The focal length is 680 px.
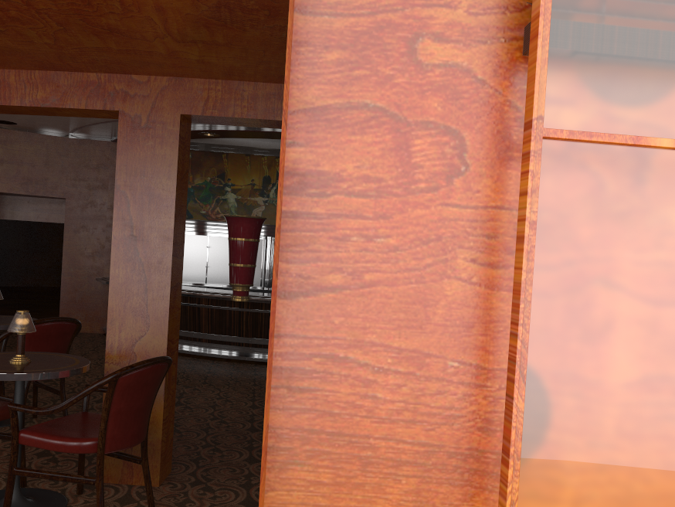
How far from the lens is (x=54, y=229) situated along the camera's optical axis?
2427 centimetres

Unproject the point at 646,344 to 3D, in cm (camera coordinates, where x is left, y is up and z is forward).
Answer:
(-56, -17, 125)

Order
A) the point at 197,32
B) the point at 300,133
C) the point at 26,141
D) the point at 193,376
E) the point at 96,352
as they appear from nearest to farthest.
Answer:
the point at 300,133
the point at 197,32
the point at 193,376
the point at 96,352
the point at 26,141

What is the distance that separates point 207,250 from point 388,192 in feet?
40.4

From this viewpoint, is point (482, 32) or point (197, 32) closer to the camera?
point (482, 32)

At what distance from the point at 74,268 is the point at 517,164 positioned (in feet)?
40.7

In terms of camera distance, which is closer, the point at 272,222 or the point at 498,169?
the point at 498,169

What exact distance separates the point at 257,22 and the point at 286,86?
5.61ft

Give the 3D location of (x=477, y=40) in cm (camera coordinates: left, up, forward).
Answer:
(-27, 41, 132)

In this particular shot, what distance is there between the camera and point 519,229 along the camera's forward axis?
1.23 m

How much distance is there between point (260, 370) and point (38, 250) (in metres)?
17.0

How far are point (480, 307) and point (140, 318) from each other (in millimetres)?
2799

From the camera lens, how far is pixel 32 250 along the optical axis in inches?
935

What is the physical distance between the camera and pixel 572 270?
1232 mm

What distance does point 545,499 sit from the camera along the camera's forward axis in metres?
1.23

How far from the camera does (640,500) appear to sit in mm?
1249

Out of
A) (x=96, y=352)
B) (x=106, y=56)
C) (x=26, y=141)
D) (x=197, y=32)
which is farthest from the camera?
(x=26, y=141)

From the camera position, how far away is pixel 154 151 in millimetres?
3754

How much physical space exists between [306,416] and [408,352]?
0.23 meters

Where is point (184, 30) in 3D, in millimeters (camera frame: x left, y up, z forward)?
(648, 946, 2928)

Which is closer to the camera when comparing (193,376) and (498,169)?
(498,169)

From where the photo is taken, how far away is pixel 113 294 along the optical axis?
376 centimetres

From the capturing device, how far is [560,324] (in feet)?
4.04
